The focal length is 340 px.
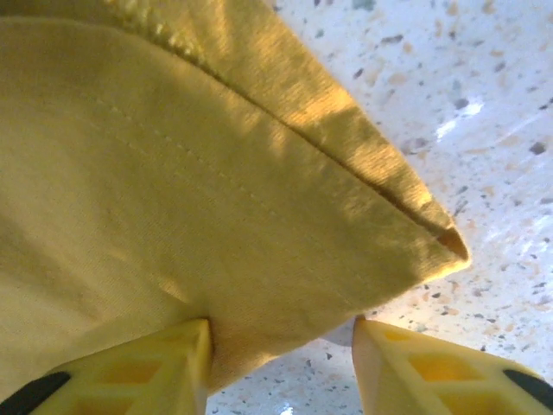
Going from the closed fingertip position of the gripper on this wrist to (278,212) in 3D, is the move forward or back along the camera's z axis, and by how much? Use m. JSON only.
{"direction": "back", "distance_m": 0.022}

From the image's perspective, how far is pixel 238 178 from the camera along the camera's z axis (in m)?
0.068

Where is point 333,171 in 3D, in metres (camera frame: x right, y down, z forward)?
(0.011, -0.007, 0.065)

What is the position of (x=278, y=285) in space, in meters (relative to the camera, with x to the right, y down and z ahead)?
(0.000, 0.018, 0.079)

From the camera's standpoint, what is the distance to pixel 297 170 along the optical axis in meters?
0.065

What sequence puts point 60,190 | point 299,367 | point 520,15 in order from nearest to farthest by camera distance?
point 520,15, point 60,190, point 299,367

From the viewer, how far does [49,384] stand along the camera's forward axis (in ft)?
0.200

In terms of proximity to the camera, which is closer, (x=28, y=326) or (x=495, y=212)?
(x=495, y=212)

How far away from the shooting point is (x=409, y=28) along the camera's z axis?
5.4 centimetres

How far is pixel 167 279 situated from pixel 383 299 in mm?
52

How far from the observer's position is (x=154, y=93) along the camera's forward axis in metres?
0.063

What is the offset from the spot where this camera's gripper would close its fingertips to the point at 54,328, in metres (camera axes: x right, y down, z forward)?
(-0.070, 0.001, 0.009)

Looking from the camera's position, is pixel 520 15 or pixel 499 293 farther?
pixel 499 293

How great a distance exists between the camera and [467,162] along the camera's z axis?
0.063m

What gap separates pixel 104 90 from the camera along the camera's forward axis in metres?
0.063

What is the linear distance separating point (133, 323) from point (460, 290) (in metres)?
0.087

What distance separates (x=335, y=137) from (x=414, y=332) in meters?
0.051

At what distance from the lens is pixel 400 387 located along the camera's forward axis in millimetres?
62

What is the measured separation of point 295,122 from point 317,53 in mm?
12

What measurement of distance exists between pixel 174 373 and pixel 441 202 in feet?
0.208

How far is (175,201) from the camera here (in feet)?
0.240

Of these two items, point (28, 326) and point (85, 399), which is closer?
point (85, 399)

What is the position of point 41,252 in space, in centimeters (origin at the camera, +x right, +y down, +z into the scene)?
(-6.1, 1.1, 8.6)

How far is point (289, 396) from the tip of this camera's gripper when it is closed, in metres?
0.031

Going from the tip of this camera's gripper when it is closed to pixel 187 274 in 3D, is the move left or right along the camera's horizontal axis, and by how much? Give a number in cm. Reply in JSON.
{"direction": "left", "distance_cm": 2.3}

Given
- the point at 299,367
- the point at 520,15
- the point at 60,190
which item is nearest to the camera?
the point at 520,15
